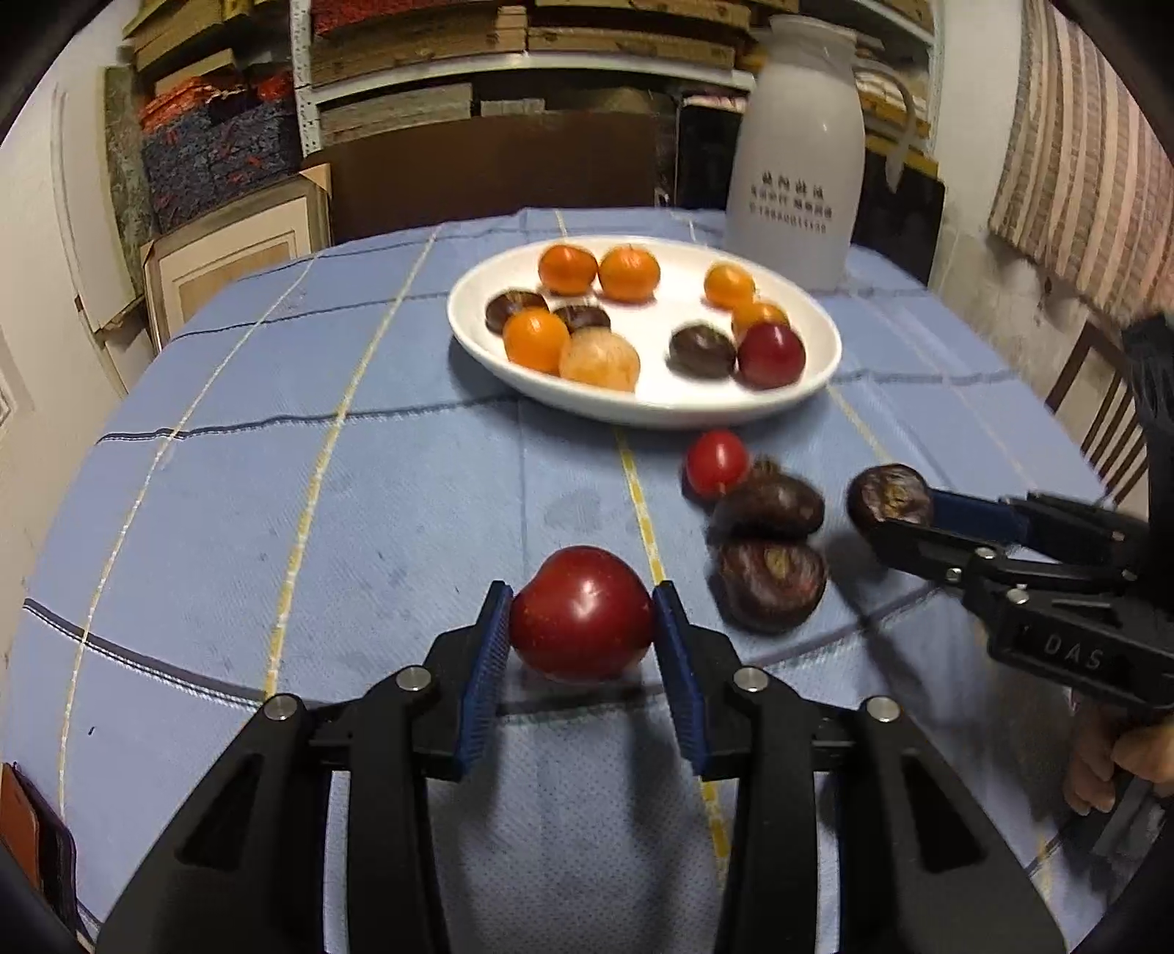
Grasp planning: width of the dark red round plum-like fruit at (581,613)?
about 3.5 centimetres

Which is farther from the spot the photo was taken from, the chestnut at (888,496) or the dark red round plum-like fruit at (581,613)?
the chestnut

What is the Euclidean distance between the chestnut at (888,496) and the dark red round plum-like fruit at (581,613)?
about 13.3 centimetres

